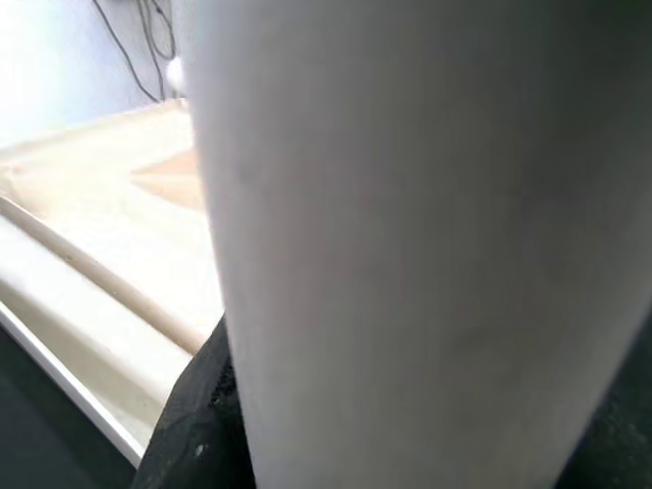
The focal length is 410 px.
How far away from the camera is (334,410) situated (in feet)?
0.191

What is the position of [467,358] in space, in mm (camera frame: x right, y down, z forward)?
(18, 15, 52)

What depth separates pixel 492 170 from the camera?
0.044 meters

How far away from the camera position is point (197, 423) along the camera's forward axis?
0.060 m

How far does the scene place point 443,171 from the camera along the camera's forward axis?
0.146 feet

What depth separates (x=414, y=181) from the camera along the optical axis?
4.5cm

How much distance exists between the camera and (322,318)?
0.174 ft

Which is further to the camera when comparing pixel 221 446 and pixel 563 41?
pixel 221 446

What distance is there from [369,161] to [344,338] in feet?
0.075

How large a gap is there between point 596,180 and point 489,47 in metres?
0.019

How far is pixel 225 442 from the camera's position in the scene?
0.061 metres

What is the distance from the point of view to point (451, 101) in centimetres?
4.1

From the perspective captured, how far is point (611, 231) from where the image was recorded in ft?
0.157

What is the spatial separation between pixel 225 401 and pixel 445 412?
1.29 inches

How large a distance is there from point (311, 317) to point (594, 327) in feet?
0.120

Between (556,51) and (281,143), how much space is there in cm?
2.9

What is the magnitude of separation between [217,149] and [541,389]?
0.053 meters

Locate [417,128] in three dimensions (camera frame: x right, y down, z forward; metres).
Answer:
(0.009, -0.012, 0.043)

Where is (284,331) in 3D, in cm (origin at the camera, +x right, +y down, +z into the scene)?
(-0.6, 1.2, 5.6)
